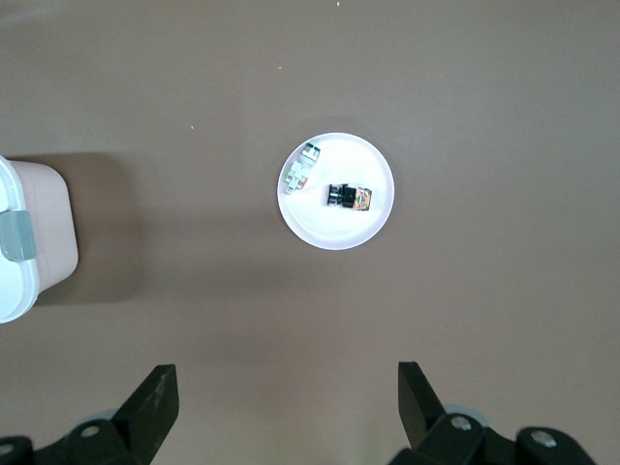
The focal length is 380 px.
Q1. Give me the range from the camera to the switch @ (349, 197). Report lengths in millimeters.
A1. Looks like 588 millimeters.

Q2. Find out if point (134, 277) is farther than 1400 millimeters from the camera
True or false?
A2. False.

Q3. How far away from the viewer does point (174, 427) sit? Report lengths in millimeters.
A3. Roughly 691 millimeters.

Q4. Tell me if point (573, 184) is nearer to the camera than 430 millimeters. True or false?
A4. False.

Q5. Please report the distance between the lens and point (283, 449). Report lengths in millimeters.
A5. Looks like 692 millimeters.

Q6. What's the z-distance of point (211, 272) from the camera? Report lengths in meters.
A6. I'd estimate 0.640 meters.

